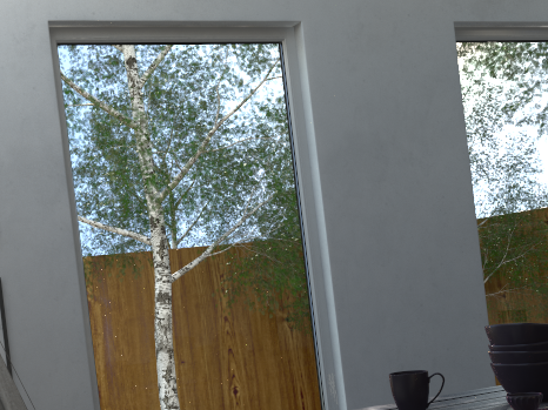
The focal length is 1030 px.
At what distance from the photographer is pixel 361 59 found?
4.04 meters

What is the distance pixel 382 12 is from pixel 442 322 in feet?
3.96

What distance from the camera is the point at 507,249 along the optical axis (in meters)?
4.37

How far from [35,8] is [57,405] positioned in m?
1.32

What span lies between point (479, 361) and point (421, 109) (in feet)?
3.29

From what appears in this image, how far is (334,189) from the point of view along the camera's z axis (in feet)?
12.8

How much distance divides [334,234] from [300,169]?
0.27 metres

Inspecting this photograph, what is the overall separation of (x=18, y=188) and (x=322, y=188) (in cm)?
116

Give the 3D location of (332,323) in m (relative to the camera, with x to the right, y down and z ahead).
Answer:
(0.21, 0.44, 3.86)

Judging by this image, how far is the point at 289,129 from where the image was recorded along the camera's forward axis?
3.95m

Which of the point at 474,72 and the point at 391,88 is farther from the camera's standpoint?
the point at 474,72

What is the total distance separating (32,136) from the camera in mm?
3351

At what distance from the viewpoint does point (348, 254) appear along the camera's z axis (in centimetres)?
390

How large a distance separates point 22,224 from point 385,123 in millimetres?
1492

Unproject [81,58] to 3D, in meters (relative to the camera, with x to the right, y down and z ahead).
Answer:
(-0.66, -0.51, 3.57)

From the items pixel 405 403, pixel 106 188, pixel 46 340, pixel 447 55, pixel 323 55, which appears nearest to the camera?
pixel 405 403

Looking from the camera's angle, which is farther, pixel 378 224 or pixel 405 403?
pixel 378 224

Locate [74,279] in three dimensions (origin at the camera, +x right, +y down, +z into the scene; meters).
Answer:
(-0.66, 0.24, 3.36)

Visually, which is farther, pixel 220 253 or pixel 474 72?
pixel 474 72

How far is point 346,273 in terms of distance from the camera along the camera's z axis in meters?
3.88

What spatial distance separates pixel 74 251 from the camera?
337 centimetres

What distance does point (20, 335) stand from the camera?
324 centimetres

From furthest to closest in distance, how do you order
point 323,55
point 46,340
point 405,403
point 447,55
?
point 447,55 → point 323,55 → point 46,340 → point 405,403
